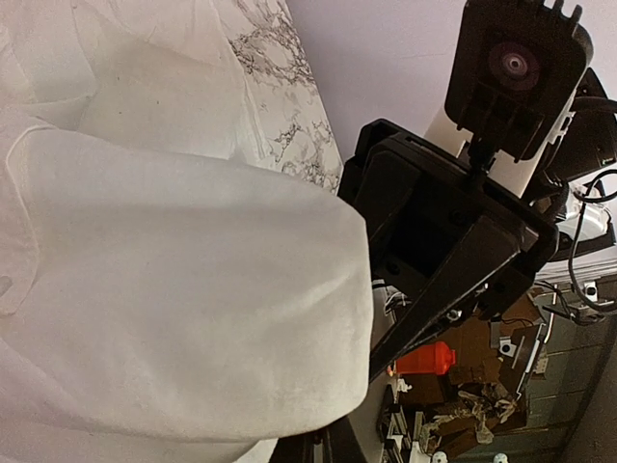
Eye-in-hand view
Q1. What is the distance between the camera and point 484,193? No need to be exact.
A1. approximately 12 cm

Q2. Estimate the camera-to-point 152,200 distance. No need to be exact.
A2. approximately 9 cm

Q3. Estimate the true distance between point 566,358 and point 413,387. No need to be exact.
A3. approximately 158 cm

